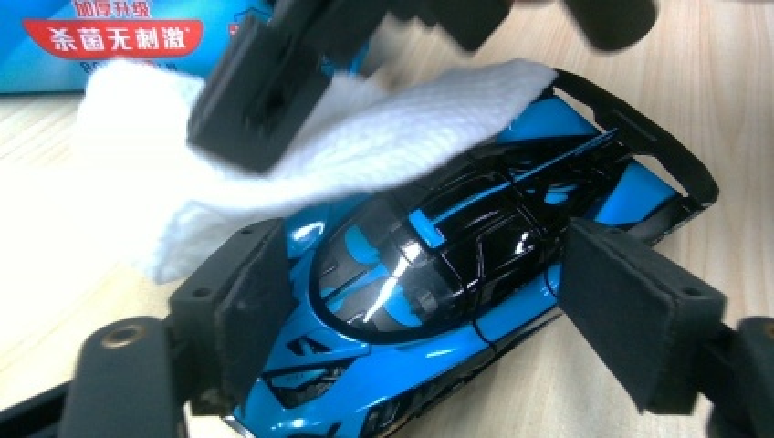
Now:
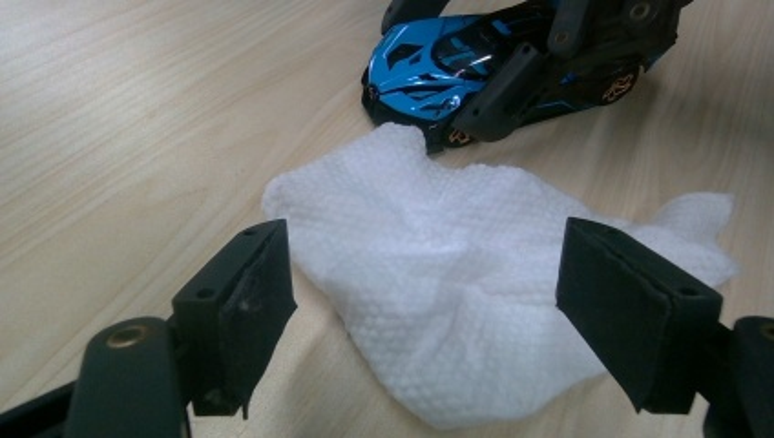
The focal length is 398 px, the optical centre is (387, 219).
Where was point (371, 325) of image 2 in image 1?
out of view
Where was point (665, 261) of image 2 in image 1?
on the gripper
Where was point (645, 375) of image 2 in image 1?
on the gripper
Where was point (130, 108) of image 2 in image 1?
out of view
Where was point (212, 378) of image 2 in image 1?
on the gripper
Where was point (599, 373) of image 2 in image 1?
out of view
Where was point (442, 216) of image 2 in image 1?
out of view
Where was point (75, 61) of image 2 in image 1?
out of view
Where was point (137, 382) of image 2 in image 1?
on the gripper
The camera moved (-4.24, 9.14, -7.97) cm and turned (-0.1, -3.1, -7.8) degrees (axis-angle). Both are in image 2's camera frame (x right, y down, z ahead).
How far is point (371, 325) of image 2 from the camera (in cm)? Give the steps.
In image 1: out of view, so can't triangulate
Depth by eye ≈ 12.0 cm
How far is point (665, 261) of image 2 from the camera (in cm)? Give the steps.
In image 1: it moves with the camera, so can't triangulate
Depth by eye ≈ 7.4 cm
